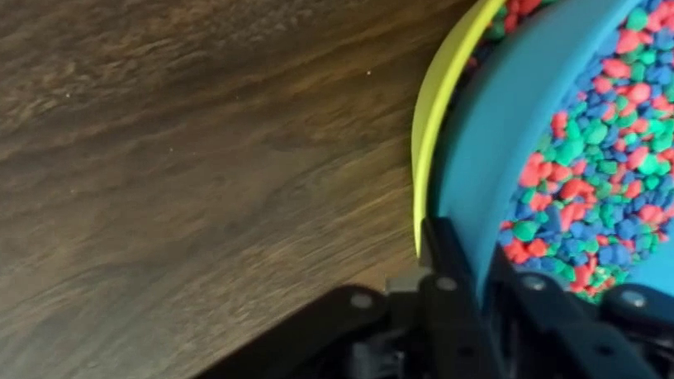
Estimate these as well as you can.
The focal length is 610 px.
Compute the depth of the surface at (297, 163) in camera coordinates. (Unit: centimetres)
roughly 22.9 cm
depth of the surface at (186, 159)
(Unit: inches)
roughly 8.5 in
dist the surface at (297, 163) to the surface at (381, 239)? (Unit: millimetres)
roughly 52 mm
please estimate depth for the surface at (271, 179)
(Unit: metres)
roughly 0.228 m
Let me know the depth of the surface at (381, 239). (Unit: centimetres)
roughly 25.4 cm
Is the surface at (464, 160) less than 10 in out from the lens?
yes
